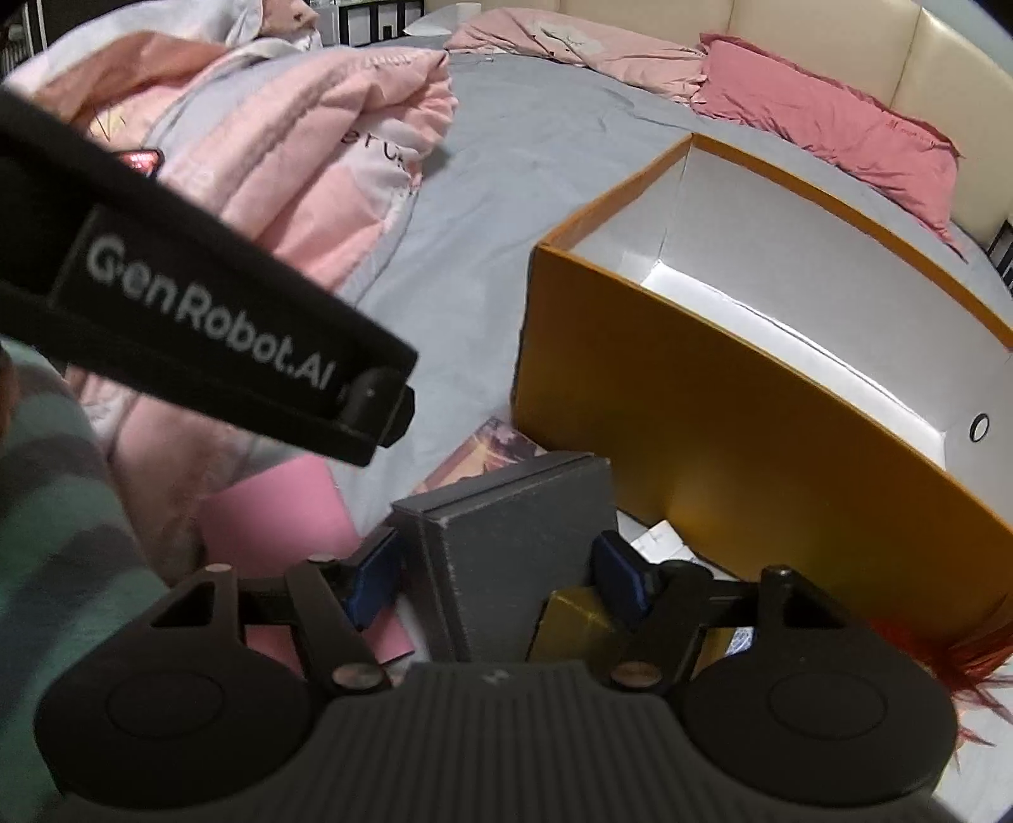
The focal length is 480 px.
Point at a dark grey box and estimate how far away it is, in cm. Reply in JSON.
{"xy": [494, 541], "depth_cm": 12.7}
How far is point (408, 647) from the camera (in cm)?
18.1
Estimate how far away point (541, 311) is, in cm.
17.1
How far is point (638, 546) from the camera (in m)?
0.188
